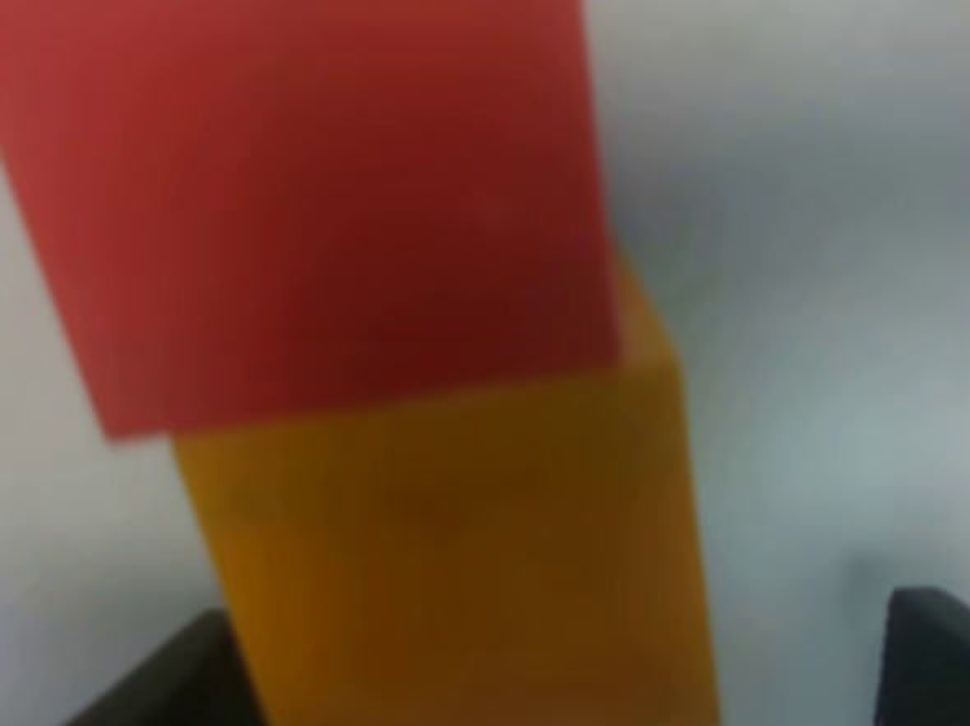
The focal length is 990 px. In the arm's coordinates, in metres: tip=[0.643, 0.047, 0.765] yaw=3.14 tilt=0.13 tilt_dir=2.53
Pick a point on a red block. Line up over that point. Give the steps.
Red block: pixel (298, 206)
Going straight down, the gripper lands at: (561, 654)
Error right in the image ≈ -0.023 m
Error up in the image ≈ 0.061 m
Image right, in the arm's axes = (cos(yaw), sin(yaw)) = (cos(3.14), sin(3.14)) = (-1.000, 0.002)
Image up, in the arm's axes = (-sin(yaw), cos(yaw)) = (-0.002, -1.000)
Move = error right × image right + error up × image up = -0.023 × (-1.000, 0.002) + 0.061 × (-0.002, -1.000) = (0.023, -0.061) m
Target = tip + move = (0.643, 0.047) + (0.023, -0.061) = (0.666, -0.014) m
Distance to move = √(0.023² + (-0.061)²) = 0.065 m
Lined up already (within 0.02 m)? 0.065 ≥ 0.02, so no
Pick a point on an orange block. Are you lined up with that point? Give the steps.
Orange block: pixel (462, 574)
Going straight down, the gripper lands at: (561, 654)
Error right in the image ≈ -0.012 m
Error up in the image ≈ 0.025 m
Image right, in the arm's axes = (cos(yaw), sin(yaw)) = (cos(3.14), sin(3.14)) = (-1.000, 0.002)
Image up, in the arm's axes = (-sin(yaw), cos(yaw)) = (-0.002, -1.000)
Move = error right × image right + error up × image up = -0.012 × (-1.000, 0.002) + 0.025 × (-0.002, -1.000) = (0.012, -0.025) m
Target = tip + move = (0.643, 0.047) + (0.012, -0.025) = (0.655, 0.022) m
Distance to move = √(0.012² + (-0.025)²) = 0.028 m
Lined up (within 0.02 m)? 0.028 ≥ 0.02, so no
